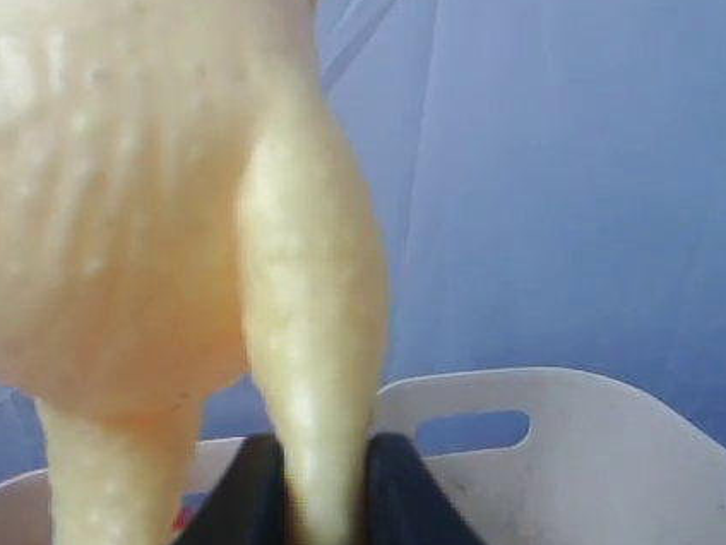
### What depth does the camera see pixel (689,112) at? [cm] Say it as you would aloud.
sixty-five centimetres

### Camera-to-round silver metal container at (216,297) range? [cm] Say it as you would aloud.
can't see any round silver metal container

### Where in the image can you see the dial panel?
no dial panel in this image

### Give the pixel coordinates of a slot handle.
(468,431)

